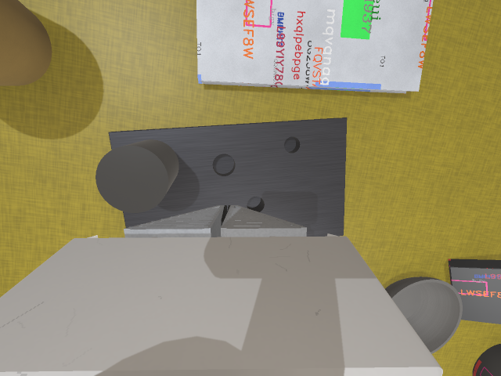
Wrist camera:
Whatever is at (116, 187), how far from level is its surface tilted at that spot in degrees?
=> 0°
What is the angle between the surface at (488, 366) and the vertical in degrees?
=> 16°
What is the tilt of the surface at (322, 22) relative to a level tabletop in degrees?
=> 0°
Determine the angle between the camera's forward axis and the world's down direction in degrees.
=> 16°
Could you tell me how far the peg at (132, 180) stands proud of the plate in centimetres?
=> 6.0 centimetres
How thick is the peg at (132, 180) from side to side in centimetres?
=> 4.0 centimetres
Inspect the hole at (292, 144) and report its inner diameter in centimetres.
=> 1.4 centimetres
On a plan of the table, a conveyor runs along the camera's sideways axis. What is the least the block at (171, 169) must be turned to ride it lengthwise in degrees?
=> 3°
